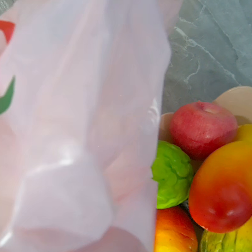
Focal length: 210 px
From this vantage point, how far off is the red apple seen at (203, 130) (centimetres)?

23.6 cm

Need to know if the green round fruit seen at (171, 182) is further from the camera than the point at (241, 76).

Nope

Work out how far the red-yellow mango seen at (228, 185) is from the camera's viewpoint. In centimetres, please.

19.7 cm

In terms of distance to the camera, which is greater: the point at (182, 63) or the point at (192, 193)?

The point at (182, 63)

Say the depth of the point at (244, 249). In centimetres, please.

21.5 cm

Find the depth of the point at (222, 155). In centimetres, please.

21.3 cm

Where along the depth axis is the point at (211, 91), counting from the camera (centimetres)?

35.9 cm

